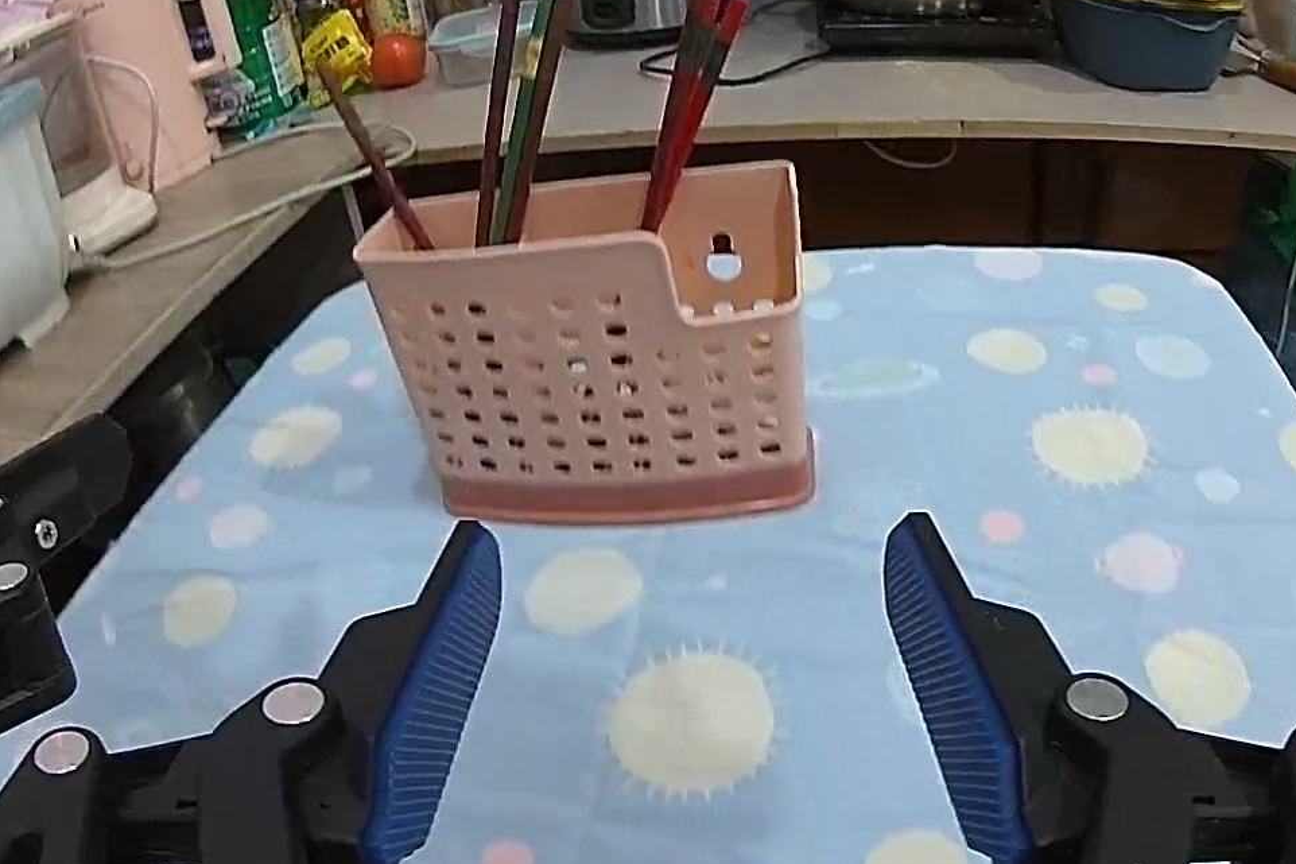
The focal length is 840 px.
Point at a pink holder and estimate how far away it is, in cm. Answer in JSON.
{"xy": [593, 371], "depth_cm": 34.2}
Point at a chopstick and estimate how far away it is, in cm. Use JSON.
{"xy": [384, 177], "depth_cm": 36.4}
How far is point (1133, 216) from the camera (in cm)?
84.3
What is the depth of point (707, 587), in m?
0.342
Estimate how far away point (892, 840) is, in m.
0.235
